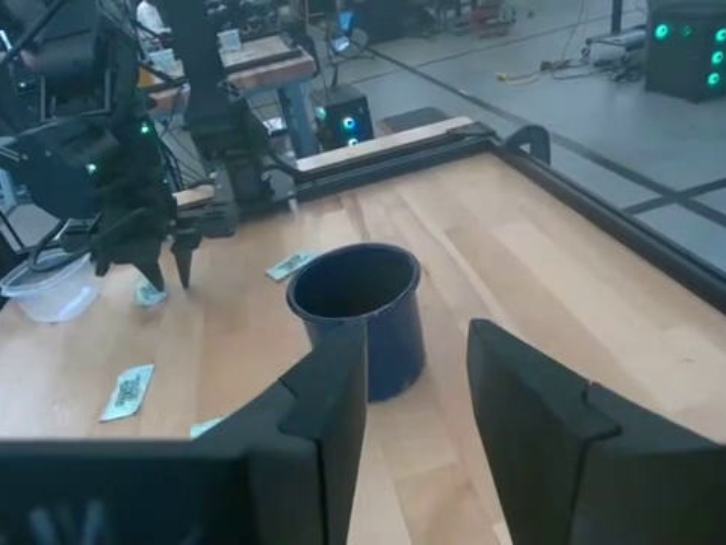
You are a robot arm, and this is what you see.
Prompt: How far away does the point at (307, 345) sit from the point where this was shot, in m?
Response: 0.454 meters

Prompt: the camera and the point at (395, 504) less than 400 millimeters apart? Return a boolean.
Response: true

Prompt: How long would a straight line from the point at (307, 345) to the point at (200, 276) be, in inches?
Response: 8.8 inches

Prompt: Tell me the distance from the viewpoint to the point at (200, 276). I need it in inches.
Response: 23.9 inches

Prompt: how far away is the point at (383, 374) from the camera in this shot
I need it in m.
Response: 0.364 meters

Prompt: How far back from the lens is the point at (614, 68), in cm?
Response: 380.7 centimeters

